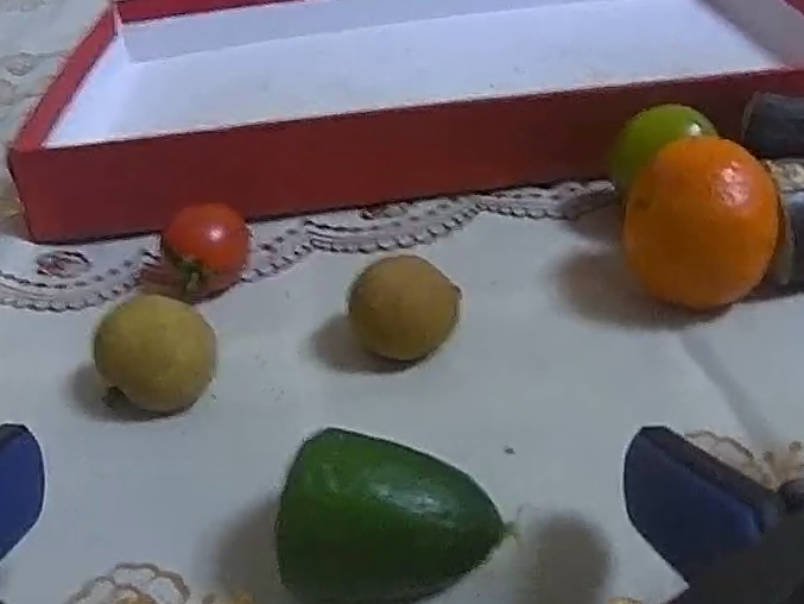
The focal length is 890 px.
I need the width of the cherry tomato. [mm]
roughly 25 millimeters
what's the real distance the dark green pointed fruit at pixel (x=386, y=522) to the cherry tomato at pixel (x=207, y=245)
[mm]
Looks like 120 millimeters.
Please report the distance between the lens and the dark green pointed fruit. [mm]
140 millimeters from the camera.
